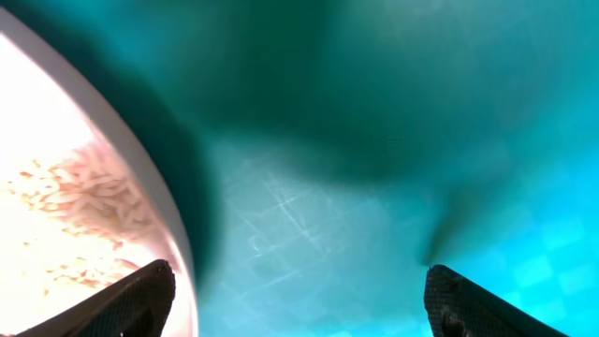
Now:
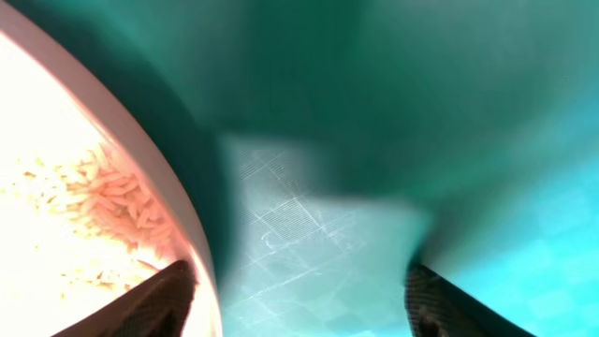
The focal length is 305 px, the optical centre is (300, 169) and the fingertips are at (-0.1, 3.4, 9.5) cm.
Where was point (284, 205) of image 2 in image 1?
[270, 211]
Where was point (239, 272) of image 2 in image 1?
[224, 273]
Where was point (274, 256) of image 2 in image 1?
[260, 258]
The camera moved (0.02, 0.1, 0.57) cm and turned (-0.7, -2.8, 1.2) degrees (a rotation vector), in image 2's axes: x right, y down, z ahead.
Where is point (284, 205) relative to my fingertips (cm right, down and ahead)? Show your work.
In image 1: (270, 211)
Lens distortion: small
With the camera's turn undone = (270, 211) rotated by (0.7, 2.8, -1.2) degrees = (286, 208)
Shift in y = 208 - 205 = 3 px, too small to triangulate
Estimated depth: about 8.9 cm
Right of the camera = (x - centre x) * depth / focal length = (284 - 300) * 8.9 / 305 = -0.5 cm
Down from the camera = (y - centre y) * depth / focal length = (205 - 169) * 8.9 / 305 = 1.1 cm
From the fingertips = (right, down, depth) - fingertips = (-0.5, 1.1, 8.9) - (-0.1, 3.4, 9.5) = (-0.4, -2.3, -0.6) cm
Would closing now pinch that exact spot? no
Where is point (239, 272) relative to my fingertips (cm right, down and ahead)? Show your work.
In image 1: (224, 273)
Lens distortion: small
With the camera's turn undone = (224, 273) rotated by (0.7, 2.8, -1.2) degrees = (242, 269)
Shift in x = 242 - 239 = 3 px, too small to triangulate
Estimated depth: about 10.5 cm
Right of the camera = (x - centre x) * depth / focal length = (239 - 300) * 10.5 / 305 = -2.1 cm
Down from the camera = (y - centre y) * depth / focal length = (272 - 169) * 10.5 / 305 = 3.5 cm
From the fingertips = (right, down, depth) - fingertips = (-2.1, 3.5, 10.5) - (-0.1, 3.4, 9.5) = (-2.0, 0.1, 1.0) cm
Would closing now pinch that exact spot? maybe
